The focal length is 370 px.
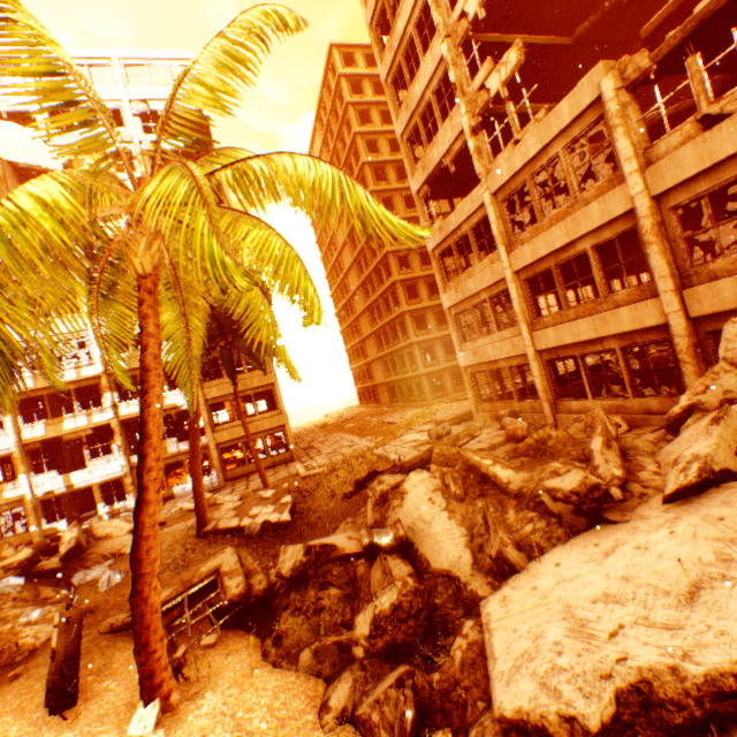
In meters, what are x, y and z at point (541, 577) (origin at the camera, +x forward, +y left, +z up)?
(4.85, -2.28, -2.75)

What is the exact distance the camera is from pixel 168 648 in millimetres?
6203

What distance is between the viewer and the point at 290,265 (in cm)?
477

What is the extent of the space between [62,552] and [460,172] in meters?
21.9

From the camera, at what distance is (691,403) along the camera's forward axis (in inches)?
268

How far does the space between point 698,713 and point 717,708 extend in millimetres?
147

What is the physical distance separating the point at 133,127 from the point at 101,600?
2838 cm

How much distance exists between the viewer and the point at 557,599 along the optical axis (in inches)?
169

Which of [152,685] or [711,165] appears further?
[711,165]

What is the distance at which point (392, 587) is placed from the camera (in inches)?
214

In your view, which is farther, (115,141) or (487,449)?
(487,449)

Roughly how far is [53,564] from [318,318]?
12.8 metres

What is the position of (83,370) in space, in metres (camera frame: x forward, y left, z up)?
(22.61, 17.49, -0.11)

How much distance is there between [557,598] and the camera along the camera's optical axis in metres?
4.32

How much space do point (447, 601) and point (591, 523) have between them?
8.25 feet

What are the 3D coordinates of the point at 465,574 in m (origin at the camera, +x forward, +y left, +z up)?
(6.11, -1.61, -3.41)

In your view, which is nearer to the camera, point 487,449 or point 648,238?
point 648,238

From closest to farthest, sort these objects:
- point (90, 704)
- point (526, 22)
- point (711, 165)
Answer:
point (90, 704), point (711, 165), point (526, 22)

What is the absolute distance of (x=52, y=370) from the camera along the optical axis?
6.16m

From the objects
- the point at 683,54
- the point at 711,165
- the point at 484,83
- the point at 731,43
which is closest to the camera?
the point at 711,165

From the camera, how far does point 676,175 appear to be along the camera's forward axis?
8.22m

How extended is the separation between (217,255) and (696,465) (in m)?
6.31

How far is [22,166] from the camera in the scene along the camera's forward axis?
93.7 feet
